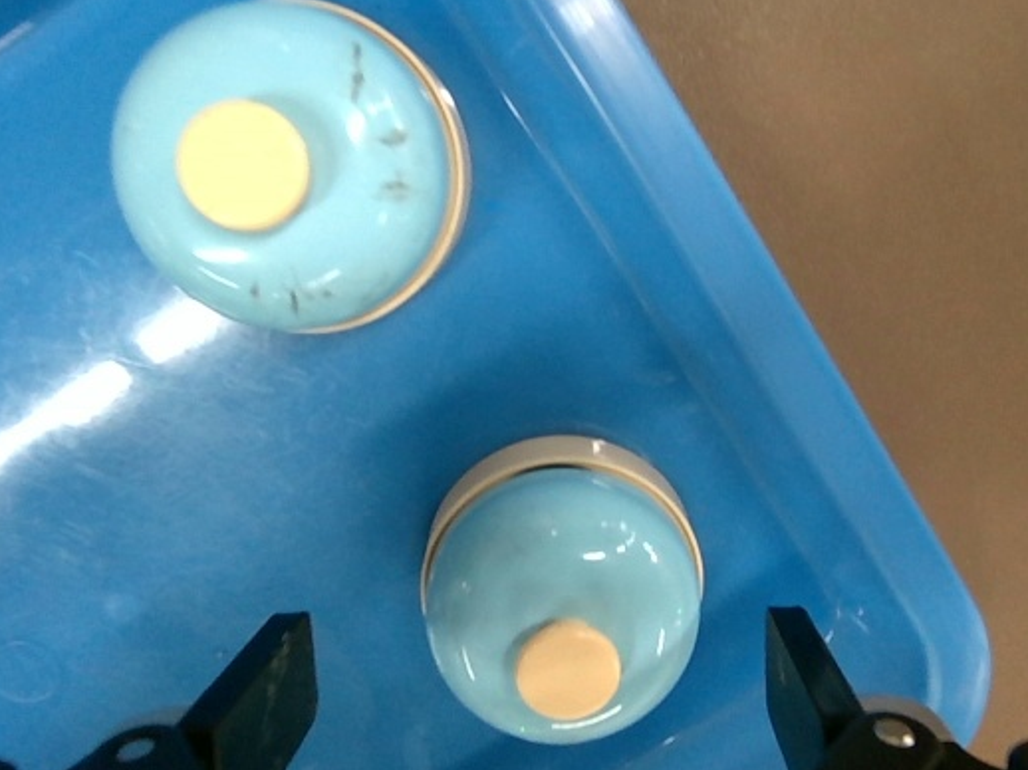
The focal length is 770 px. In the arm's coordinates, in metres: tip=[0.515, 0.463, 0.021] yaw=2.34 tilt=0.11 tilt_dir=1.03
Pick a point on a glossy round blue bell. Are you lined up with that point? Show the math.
Glossy round blue bell: at (560, 568)
Spot straight below the gripper: (539, 624)
Gap right in the picture: about 0.005 m
Gap up in the picture: about 0.019 m
Picture right, in the arm's axes = (cos(yaw), sin(yaw)) = (cos(2.34), sin(2.34)) = (-0.696, 0.718)
Picture up, in the arm's axes = (-sin(yaw), cos(yaw)) = (-0.718, -0.696)
Move = gap right * picture right + gap up * picture up = 0.005 * (-0.696, 0.718) + 0.019 * (-0.718, -0.696) = (-0.017, -0.010) m
Target = tip + move = (0.515, 0.463) + (-0.017, -0.010) = (0.498, 0.453) m
Length of the move = sqrt((-0.017)^2 + (-0.010)^2) = 0.01972 m
Lined up (within 0.02 m)? 0.01972 < 0.02, so yes
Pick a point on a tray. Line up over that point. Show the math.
Tray: at (173, 475)
Spot straight below the gripper: (539, 624)
Gap right in the picture: about -0.084 m
Gap up in the picture: about 0.027 m
Picture right, in the arm's axes = (cos(yaw), sin(yaw)) = (cos(2.34), sin(2.34)) = (-0.696, 0.718)
Picture up, in the arm's axes = (-sin(yaw), cos(yaw)) = (-0.718, -0.696)
Move = gap right * picture right + gap up * picture up = -0.084 * (-0.696, 0.718) + 0.027 * (-0.718, -0.696) = (0.039, -0.079) m
Target = tip + move = (0.515, 0.463) + (0.039, -0.079) = (0.554, 0.384) m
Length of the move = sqrt(0.039^2 + (-0.079)^2) = 0.088 m
Lined up to begin with (within 0.02 m)? 0.088 >= 0.02, so no
